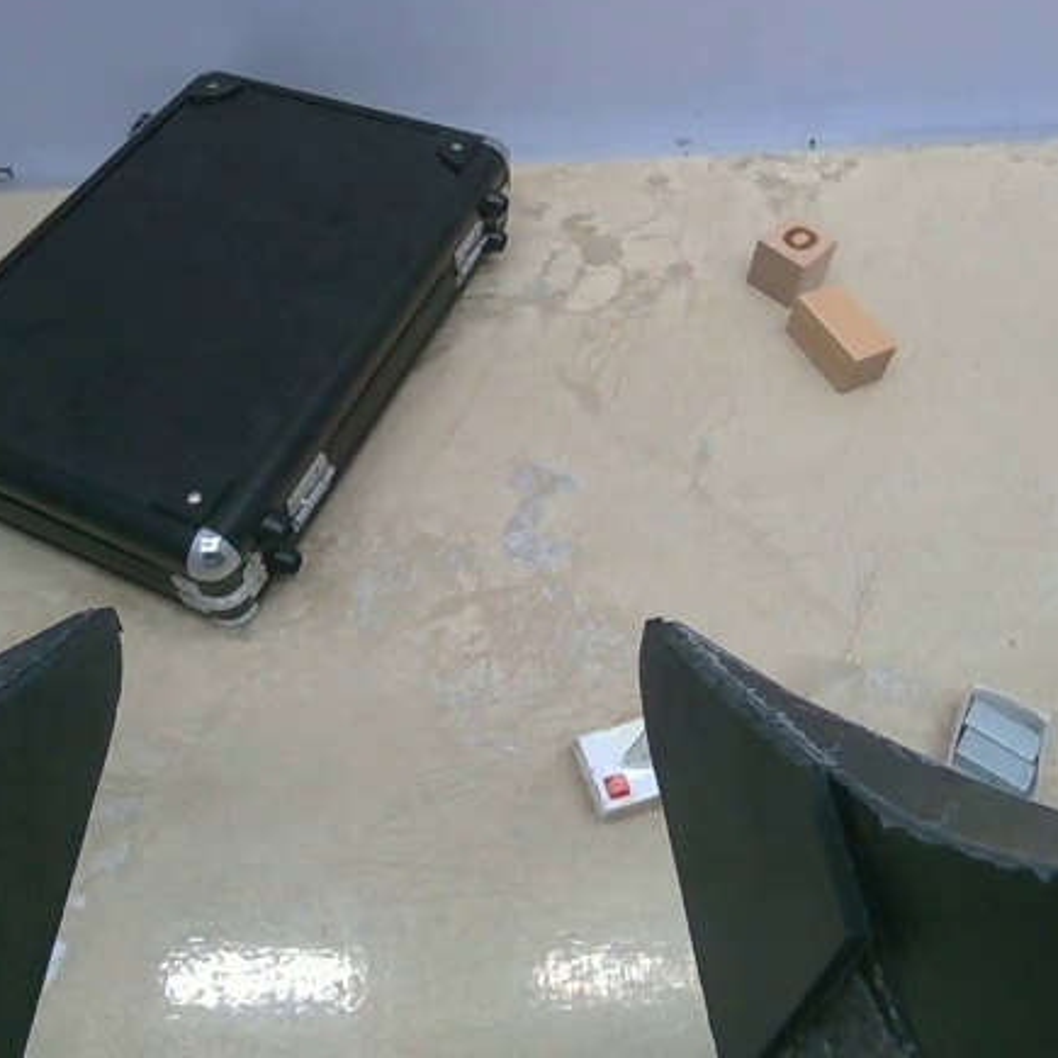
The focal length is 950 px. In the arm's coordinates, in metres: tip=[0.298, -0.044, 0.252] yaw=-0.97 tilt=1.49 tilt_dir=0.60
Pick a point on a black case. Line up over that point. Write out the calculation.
Black case: at (164, 375)
Spot straight below the gripper: (446, 953)
Error right in the image ≈ -0.119 m
Error up in the image ≈ 0.225 m
Image right, in the arm's axes = (cos(yaw), sin(yaw)) = (cos(-0.97), sin(-0.97)) = (0.565, -0.825)
Image up, in the arm's axes = (-sin(yaw), cos(yaw)) = (0.825, 0.565)
Move = error right × image right + error up × image up = -0.119 × (0.565, -0.825) + 0.225 × (0.825, 0.565) = (0.118, 0.225) m
Target = tip + move = (0.298, -0.044) + (0.118, 0.225) = (0.416, 0.181) m
Distance to move = √(0.118² + 0.225²) = 0.254 m
Lined up to begin with (within 0.02 m)? 0.254 ≥ 0.02, so no
